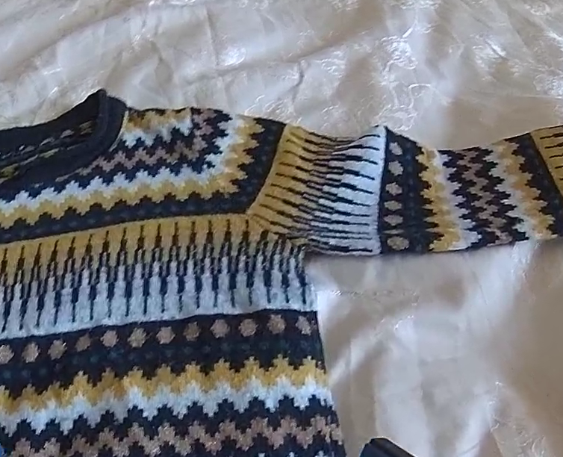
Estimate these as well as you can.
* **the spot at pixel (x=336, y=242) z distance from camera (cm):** 39
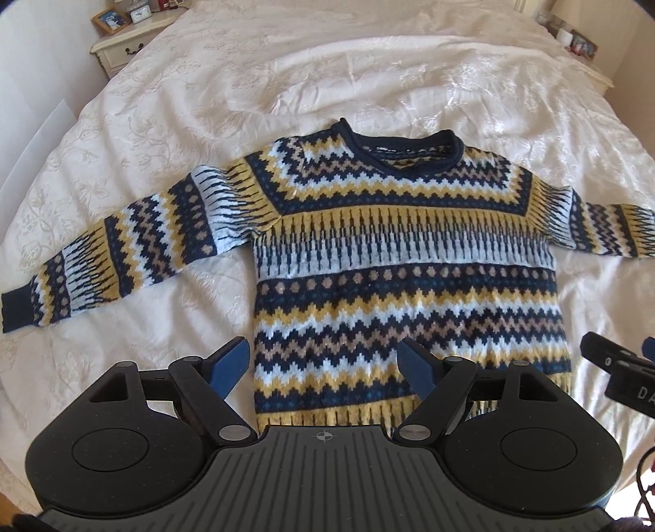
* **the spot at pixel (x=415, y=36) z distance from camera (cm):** 60
